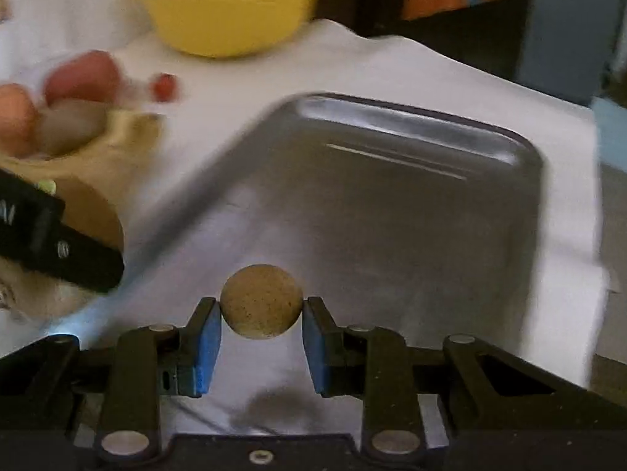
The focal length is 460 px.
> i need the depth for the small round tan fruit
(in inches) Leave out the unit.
5.6
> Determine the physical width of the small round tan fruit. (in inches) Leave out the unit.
1.0
